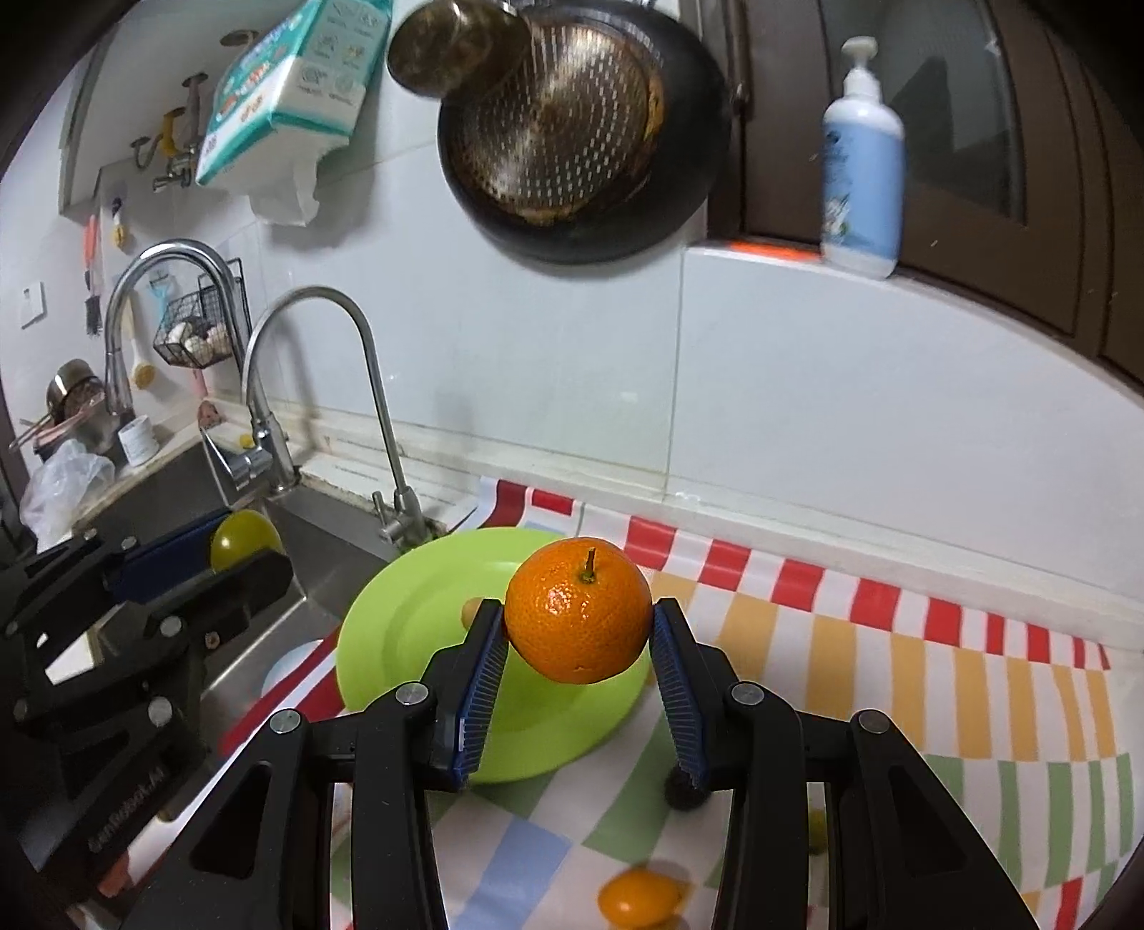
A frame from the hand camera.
Input: To tow the orange located at (578, 601) farther from the yellow fruit located at (244, 531), which way should the robot drag it, right or left?
Output: right
Input: Does nudging the yellow fruit located at (244, 531) toward the right edge of the picture mean closing in on the orange located at (578, 601) sideways?
Output: yes
